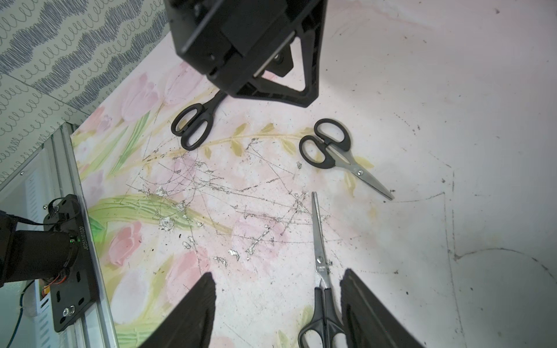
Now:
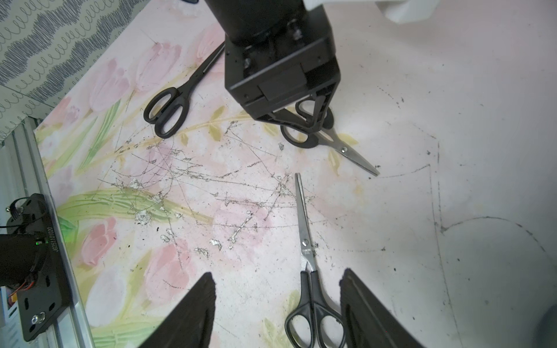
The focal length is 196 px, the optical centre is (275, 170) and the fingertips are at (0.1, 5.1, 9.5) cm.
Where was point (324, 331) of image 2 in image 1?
[336, 346]
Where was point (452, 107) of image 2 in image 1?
[468, 138]
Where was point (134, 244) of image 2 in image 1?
[158, 248]
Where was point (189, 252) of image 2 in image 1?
[208, 260]
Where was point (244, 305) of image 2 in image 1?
[259, 316]
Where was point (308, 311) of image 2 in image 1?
[321, 327]
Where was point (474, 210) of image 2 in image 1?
[488, 241]
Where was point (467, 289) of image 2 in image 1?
[480, 319]
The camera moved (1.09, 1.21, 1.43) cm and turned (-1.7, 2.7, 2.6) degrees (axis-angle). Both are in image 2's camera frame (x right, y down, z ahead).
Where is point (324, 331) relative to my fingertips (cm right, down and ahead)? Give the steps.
In image 1: (336, 346)
Lens distortion: small
Corrected for the turn = (336, 346) rotated by (1.7, -2.7, -2.6) degrees = (332, 331)
Parallax in x = 332 - 324 = 8 px, too small to triangulate
Depth ≈ 17.3 cm
Right of the camera ≈ 4.4 cm
Down from the camera ≈ 13.3 cm
Offset = (right, down, depth) - fingertips = (4.4, 13.3, 17.3) - (0.1, 5.1, 9.5) = (4.3, 8.2, 7.8) cm
If I closed now, would that point be between the fingertips? no
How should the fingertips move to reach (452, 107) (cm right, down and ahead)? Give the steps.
In image 1: (468, 138)
Lens distortion: small, but non-square pixels can throw off triangulation
Depth ≈ 18.9 cm
Right of the camera ≈ 17.2 cm
Down from the camera ≈ -5.6 cm
Offset = (right, down, depth) - fingertips = (17.2, -5.6, 18.9) - (0.1, 5.1, 9.5) = (17.1, -10.7, 9.4) cm
If I closed now, would that point be between the fingertips? no
